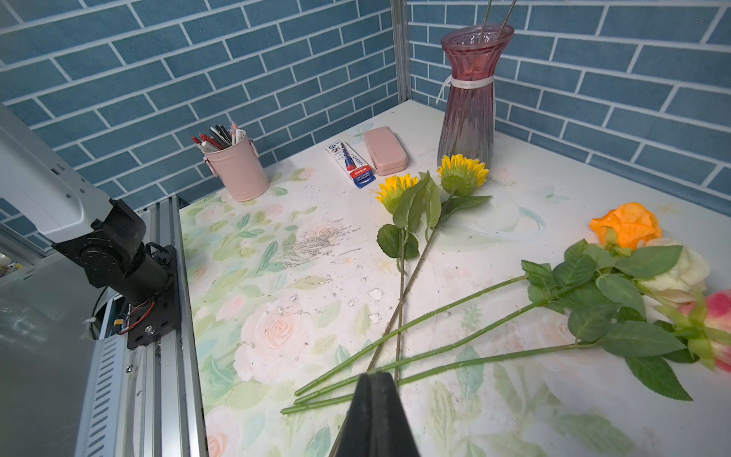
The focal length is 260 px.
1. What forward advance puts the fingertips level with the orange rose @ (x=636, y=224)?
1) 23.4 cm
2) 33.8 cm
1)
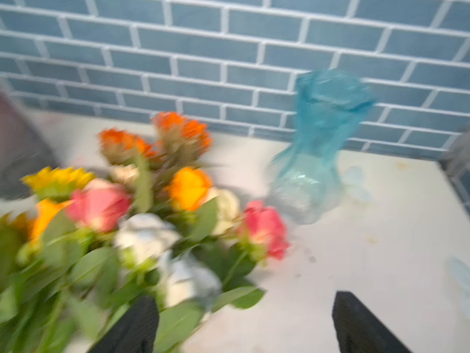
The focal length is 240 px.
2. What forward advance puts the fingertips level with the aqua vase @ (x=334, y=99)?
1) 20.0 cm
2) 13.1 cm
1)
